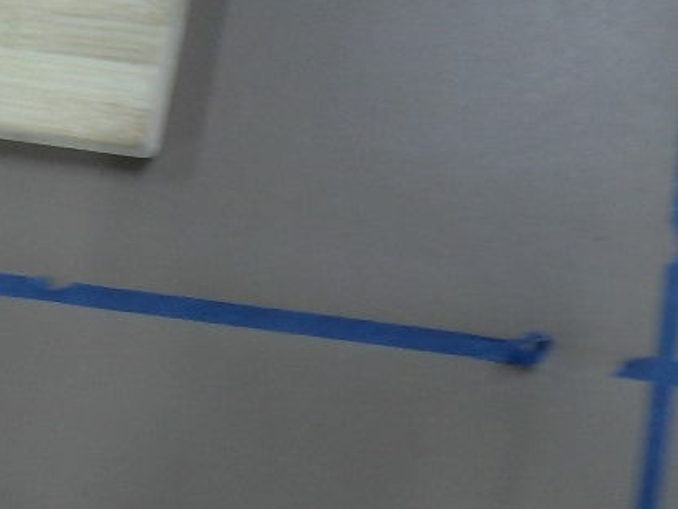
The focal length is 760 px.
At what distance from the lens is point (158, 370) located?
329 mm

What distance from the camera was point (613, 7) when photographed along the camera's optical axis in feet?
1.128

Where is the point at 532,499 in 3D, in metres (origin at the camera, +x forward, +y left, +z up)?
(0.310, -0.081, -0.103)

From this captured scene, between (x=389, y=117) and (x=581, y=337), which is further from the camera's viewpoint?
(x=389, y=117)

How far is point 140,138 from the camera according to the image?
1.108ft

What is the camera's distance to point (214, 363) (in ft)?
1.076

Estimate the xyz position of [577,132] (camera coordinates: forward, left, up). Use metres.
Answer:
(0.335, -0.104, 0.054)

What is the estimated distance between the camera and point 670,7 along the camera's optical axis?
1.122ft

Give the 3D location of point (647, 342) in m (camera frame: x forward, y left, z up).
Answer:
(0.318, -0.131, -0.037)

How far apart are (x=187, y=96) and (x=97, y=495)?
18.0 cm

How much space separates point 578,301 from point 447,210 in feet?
0.224

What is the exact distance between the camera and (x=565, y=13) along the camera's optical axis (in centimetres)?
34.5

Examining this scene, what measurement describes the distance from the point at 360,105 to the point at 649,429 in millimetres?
187

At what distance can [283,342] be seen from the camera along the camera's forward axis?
1.075 feet

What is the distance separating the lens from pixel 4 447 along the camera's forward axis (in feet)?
1.074

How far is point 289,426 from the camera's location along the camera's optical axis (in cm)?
32.2

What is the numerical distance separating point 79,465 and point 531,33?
0.274 meters

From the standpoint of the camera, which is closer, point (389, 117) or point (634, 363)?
point (634, 363)

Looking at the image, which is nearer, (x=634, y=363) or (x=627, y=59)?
(x=634, y=363)

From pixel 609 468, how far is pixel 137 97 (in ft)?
0.843
